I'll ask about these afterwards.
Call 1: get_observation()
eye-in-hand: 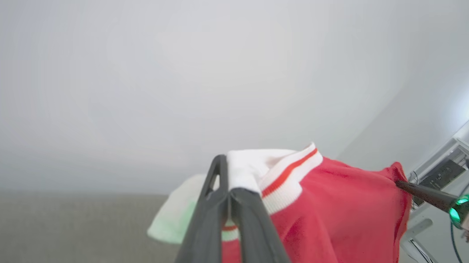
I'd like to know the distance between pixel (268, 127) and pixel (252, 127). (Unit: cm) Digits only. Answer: 3.7
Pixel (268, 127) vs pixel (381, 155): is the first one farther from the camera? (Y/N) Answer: N
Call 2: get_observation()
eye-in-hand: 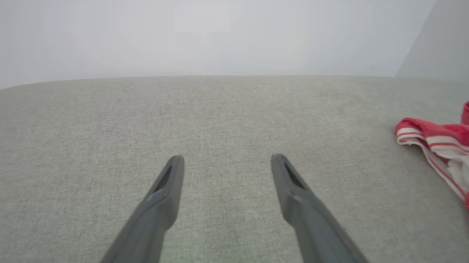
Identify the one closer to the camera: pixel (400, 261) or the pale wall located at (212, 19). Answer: pixel (400, 261)
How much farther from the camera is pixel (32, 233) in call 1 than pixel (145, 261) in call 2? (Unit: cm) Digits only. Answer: 15.8
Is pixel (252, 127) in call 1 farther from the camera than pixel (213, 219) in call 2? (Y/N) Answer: Y
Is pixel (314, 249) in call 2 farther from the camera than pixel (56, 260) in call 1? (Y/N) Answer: N
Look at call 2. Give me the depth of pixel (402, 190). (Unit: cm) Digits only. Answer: 21.0
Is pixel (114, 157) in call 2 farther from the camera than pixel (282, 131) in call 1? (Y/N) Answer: N
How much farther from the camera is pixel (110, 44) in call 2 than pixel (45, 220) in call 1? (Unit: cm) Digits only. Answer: 22.7
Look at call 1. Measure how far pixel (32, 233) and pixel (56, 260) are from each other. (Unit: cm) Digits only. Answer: 4.2
